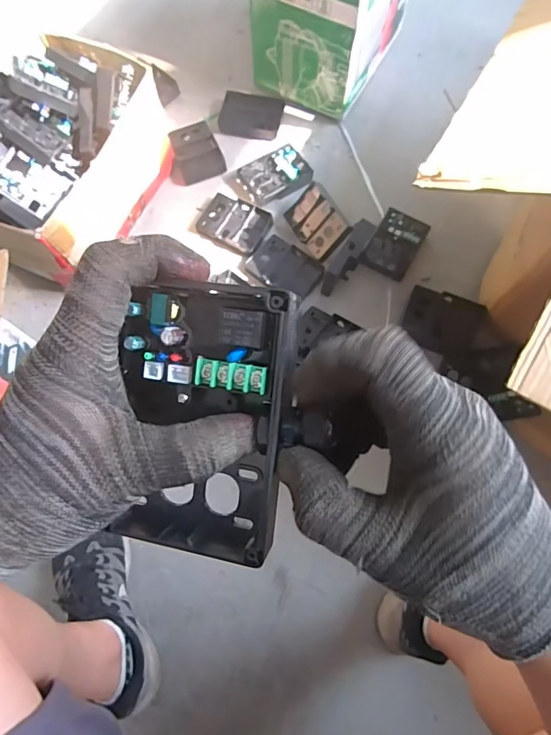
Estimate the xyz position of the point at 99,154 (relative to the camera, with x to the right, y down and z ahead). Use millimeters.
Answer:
(-263, -317, 704)

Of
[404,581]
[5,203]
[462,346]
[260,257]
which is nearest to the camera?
[404,581]

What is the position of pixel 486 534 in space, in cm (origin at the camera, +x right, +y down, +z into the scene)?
(7.6, 6.0, 17.0)

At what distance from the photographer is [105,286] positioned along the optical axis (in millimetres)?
192

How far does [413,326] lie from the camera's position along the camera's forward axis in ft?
2.601

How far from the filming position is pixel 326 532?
187mm

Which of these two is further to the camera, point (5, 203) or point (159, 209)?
point (159, 209)

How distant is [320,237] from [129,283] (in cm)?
68.6

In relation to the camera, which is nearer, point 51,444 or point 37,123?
point 51,444

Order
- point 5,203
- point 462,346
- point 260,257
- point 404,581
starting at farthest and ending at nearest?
point 260,257 > point 462,346 > point 5,203 > point 404,581

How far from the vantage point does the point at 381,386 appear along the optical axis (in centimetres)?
17.4

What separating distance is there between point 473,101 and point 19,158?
64.5 cm

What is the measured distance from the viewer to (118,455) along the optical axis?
0.194m

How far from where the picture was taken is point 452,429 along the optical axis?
0.563 feet

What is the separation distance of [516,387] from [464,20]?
1.021 metres

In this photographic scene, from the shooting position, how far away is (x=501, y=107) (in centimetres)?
63.5

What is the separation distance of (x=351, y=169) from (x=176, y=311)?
834 mm

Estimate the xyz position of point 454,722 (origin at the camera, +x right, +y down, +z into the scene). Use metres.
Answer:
(0.247, 0.490, 0.653)

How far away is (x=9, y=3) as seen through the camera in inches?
43.17

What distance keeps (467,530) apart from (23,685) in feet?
1.155

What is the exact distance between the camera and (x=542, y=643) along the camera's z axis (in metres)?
0.175

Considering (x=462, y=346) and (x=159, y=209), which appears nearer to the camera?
(x=462, y=346)

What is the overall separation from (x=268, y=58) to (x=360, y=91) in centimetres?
19.7
